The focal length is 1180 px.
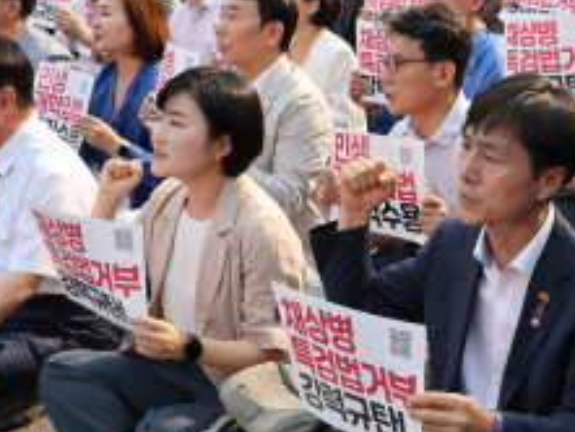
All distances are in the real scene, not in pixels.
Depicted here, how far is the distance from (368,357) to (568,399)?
565mm

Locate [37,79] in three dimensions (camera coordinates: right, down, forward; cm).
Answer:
(-132, -73, 672)

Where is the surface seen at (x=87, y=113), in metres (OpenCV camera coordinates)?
(-1.05, -0.54, 6.61)

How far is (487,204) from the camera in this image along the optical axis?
128 inches

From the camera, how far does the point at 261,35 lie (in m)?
5.81

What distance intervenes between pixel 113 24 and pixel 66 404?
99.7 inches

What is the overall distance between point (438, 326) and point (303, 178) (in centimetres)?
219

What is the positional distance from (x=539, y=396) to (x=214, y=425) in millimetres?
1304

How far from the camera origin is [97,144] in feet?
19.6

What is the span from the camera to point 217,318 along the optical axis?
14.1 feet

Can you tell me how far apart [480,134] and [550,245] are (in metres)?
0.37

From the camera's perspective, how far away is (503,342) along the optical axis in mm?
3380

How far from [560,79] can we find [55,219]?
7.84 feet

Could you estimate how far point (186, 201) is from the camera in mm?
4475

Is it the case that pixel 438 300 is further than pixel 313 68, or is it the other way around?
pixel 313 68

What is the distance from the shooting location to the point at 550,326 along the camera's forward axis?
3207mm

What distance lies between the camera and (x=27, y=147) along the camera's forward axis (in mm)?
5049

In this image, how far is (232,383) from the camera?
3.94 metres

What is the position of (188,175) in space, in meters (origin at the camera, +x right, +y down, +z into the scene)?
(-0.34, -0.14, 4.31)
